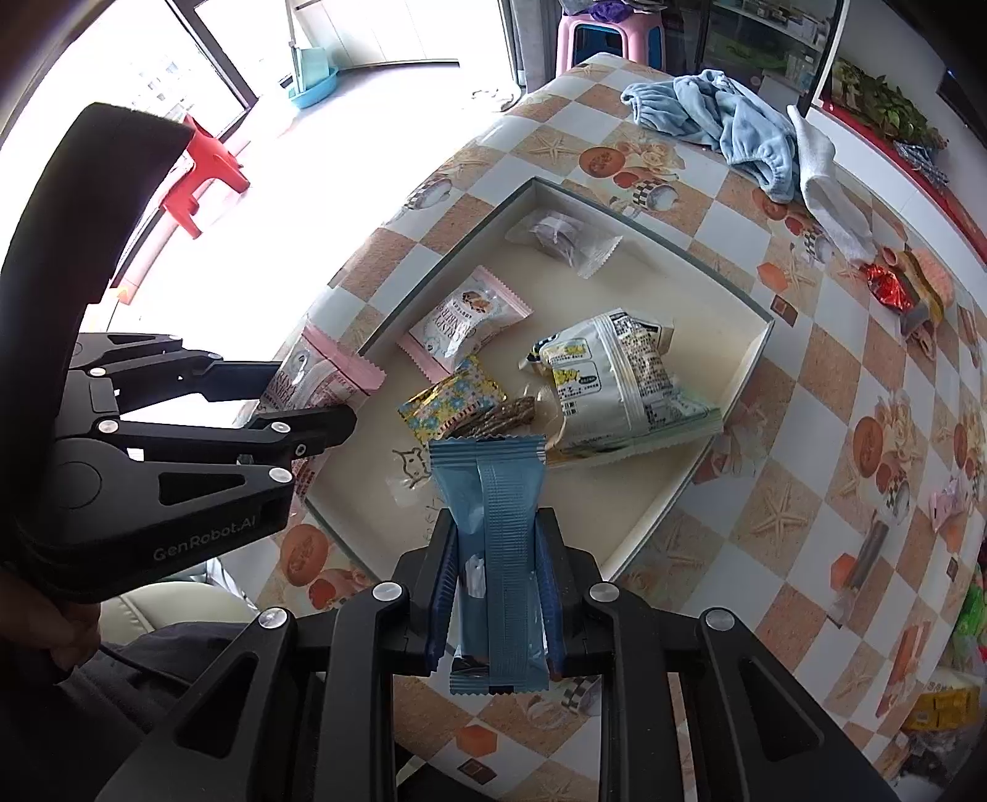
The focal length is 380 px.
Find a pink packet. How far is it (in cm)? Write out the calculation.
Pixel: (481, 307)
Endpoints: (419, 368), (507, 287)
Size in pixels = sqrt((507 - 419)**2 + (368 - 287)**2) = 120 px
Actual size ~ 8.1 cm
Distance = focal length * actual size / size in pixels = 380 * 8.1 / 120 = 25.6 cm
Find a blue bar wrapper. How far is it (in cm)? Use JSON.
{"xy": [488, 483], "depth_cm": 11.5}
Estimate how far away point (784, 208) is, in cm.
25.1
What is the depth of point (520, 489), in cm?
11.6
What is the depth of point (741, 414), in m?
0.223
